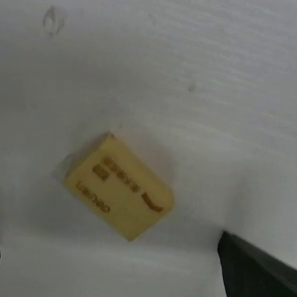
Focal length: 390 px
Input: How wide is the tan eraser at (121, 184), so I know how far to open the claw, in millimetres? Number only.
Output: 23
Input: Depth of the tan eraser at (121, 184) from the viewer, in millimetres? Number only.
Output: 129
Input: Need the tan eraser at (121, 184)'s length. In millimetres, please. Number only.
Output: 34
